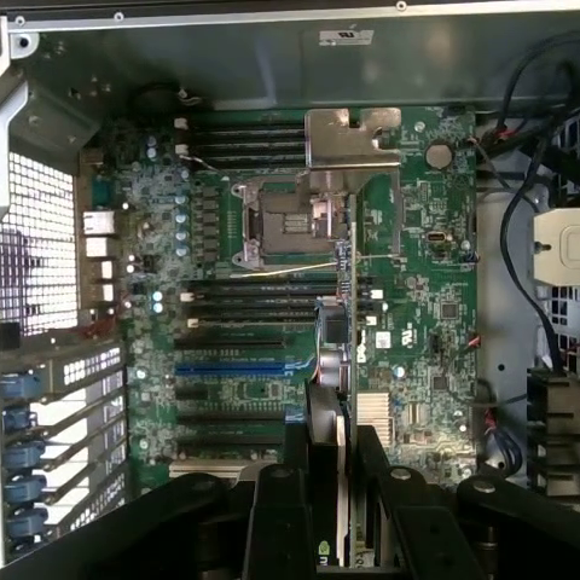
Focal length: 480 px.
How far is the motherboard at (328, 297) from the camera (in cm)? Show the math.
Actual size ≈ 28.3 cm
Endpoints: (121, 303), (475, 294)
Size in the image = √((475 - 121)² + (303 - 294)²) = 354 px
Distance = focal length · actual size / size in the image = 480 · 28.3 / 354 = 38.4 cm
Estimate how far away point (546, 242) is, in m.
0.29
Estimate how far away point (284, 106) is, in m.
0.37
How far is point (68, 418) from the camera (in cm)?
30.4
